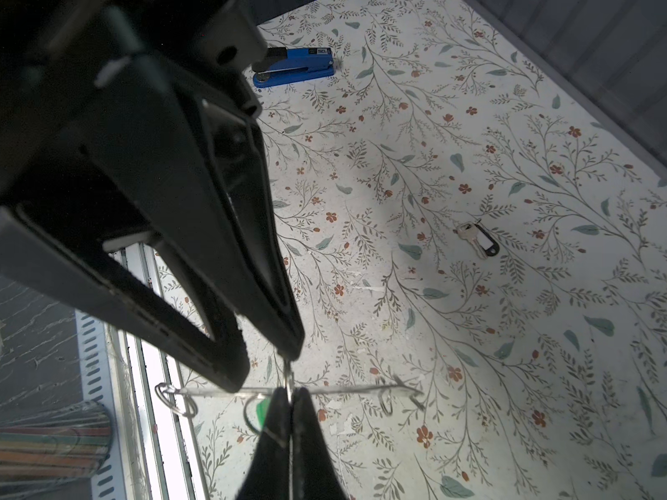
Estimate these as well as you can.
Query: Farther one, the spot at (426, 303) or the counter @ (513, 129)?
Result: The counter @ (513, 129) sits farther back.
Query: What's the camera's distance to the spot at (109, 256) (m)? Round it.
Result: Close to 0.07m.
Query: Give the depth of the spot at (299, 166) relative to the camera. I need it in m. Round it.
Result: It's 0.46m away.
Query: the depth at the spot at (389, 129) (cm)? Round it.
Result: Approximately 48cm.
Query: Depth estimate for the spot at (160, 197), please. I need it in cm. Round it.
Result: The depth is 6cm.
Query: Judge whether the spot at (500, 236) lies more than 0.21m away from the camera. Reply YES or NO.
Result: YES
